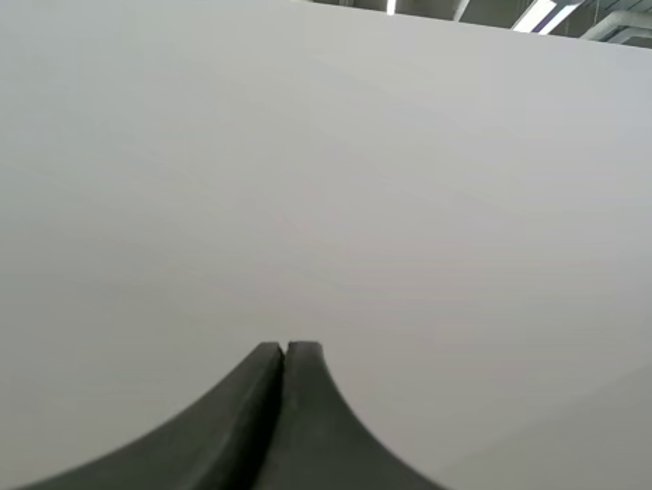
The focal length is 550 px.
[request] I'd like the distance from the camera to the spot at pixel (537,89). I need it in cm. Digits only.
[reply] 45.4
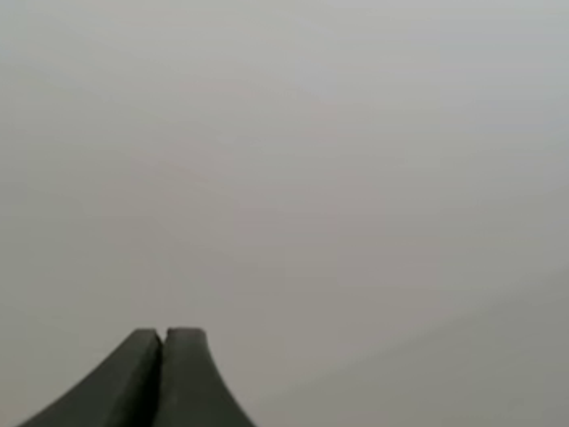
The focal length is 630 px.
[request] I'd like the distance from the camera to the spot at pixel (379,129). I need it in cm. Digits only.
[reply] 42.9
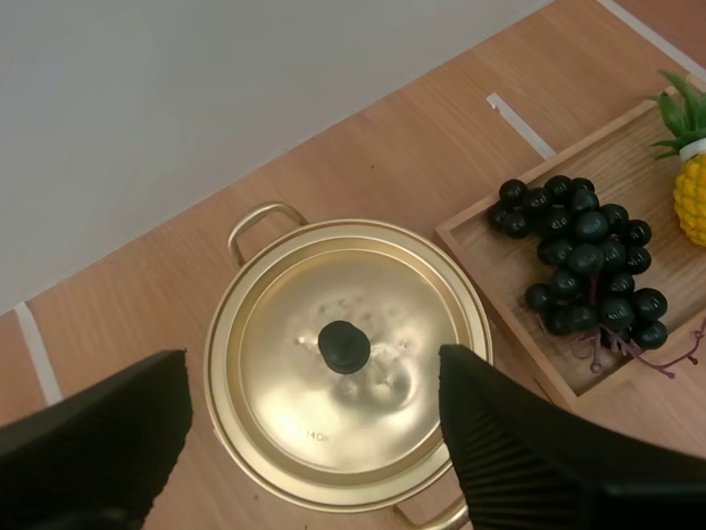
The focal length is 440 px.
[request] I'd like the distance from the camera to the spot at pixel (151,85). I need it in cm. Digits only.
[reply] 28.7
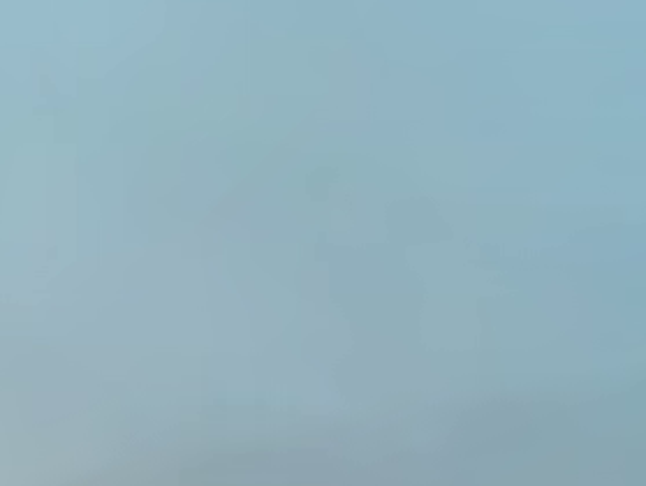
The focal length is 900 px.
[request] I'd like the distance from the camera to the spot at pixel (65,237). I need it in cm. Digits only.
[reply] 38.7
